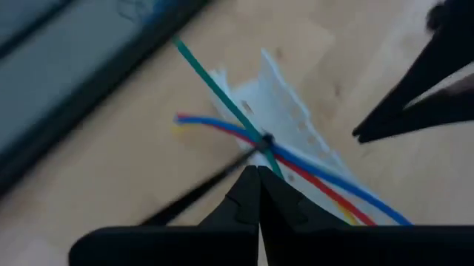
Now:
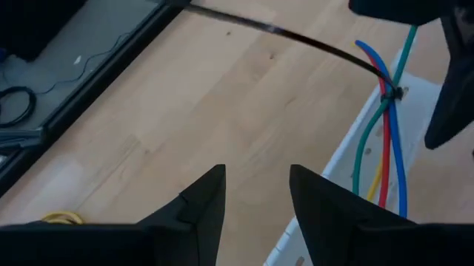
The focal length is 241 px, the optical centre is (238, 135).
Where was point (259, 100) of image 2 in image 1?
[334, 148]
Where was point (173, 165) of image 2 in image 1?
hidden
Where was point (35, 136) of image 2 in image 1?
out of view
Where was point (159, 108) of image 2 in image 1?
[194, 153]
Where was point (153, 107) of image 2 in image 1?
[184, 151]
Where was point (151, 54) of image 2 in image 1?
[168, 66]
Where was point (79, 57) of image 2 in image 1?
out of view
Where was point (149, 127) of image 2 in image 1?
[181, 183]
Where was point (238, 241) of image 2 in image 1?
out of view
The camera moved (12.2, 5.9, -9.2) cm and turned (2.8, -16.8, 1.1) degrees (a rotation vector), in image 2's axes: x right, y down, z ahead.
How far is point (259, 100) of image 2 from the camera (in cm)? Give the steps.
In image 1: (334, 148)
Lens distortion: small
With the camera's turn undone = (334, 148) rotated by (-2.8, 16.8, -1.1) degrees = (431, 161)
Parallax in x = 431 − 259 = 172 px
Pixels from centre = 431 − 238 = 193 px
Depth = (focal length × move right − pixels from centre × move ahead) / parallax = (241 × 12.2 − 193 × (-9.2)) / 172 = (2940.2 − (-1775.6)) / 172 = 4715.8 / 172 = 27.4 cm
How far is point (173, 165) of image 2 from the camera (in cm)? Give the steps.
In image 1: hidden, so can't triangulate
Estimated depth ≈ 26.9 cm
